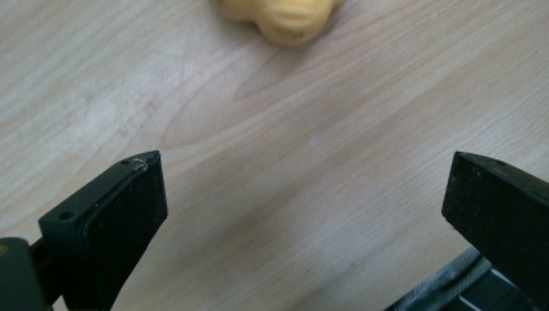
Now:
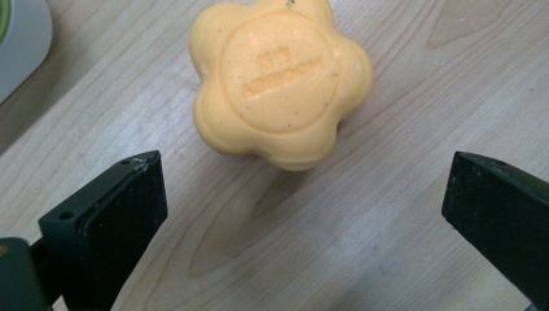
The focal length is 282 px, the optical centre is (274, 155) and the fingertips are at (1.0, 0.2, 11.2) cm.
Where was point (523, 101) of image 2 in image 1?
[507, 40]
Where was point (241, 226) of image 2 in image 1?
[222, 105]
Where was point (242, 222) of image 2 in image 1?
[224, 101]
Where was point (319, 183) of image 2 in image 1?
[306, 77]
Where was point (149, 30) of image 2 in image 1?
out of view
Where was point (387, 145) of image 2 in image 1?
[377, 54]
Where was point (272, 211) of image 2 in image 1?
[256, 96]
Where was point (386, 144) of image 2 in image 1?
[376, 53]
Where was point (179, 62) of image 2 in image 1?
out of view
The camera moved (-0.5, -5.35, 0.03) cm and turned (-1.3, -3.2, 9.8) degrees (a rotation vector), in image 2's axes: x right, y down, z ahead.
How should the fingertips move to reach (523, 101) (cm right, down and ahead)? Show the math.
Match in image 1: (507, 40)
Lens distortion: small
Without the rotation = (507, 40) rotated by (1.3, 3.2, -9.8) degrees = (512, -15)
Parallax in y = -15 − 101 = -116 px
Pixels from centre = -15 − 155 = -170 px
Depth = (focal length × move down − pixels from centre × move ahead) / parallax = (282 × (-5.35) − (-170) × 0.03) / (-116) = (-1508.7 − (-5.1)) / (-116) = -1503.6 / (-116) = 13.0 cm
Right of the camera = (x − centre x) × depth / focal length = (523 − 274) × 13.0 / 282 = 11.5 cm
Down from the camera = (y − centre y) × depth / focal length = (101 − 155) × 13.0 / 282 = -2.5 cm
Offset = (right, down, depth) − fingertips = (11.5, -2.5, 13.0) − (1.0, 0.2, 11.2) = (10.5, -2.7, 1.8) cm
If I closed now, would that point be between the fingertips? no
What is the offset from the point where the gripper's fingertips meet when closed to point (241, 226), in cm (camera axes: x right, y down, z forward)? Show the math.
Match in image 1: (222, 105)
Lens distortion: small
Without the rotation = (222, 105) rotated by (1.3, 3.2, -9.8) degrees = (230, 107)
Parallax in y = 107 − 226 = -119 px
Pixels from centre = 107 − 155 = -48 px
Depth = (focal length × move down − pixels from centre × move ahead) / parallax = (282 × (-5.35) − (-48) × 0.03) / (-119) = (-1508.7 − (-1.44)) / (-119) = -1507.26 / (-119) = 12.7 cm
Right of the camera = (x − centre x) × depth / focal length = (241 − 274) × 12.7 / 282 = -1.5 cm
Down from the camera = (y − centre y) × depth / focal length = (226 − 155) × 12.7 / 282 = 3.2 cm
Offset = (right, down, depth) − fingertips = (-1.5, 3.2, 12.7) − (1.0, 0.2, 11.2) = (-2.5, 3.0, 1.5) cm
If I closed now, would that point be between the fingertips? no
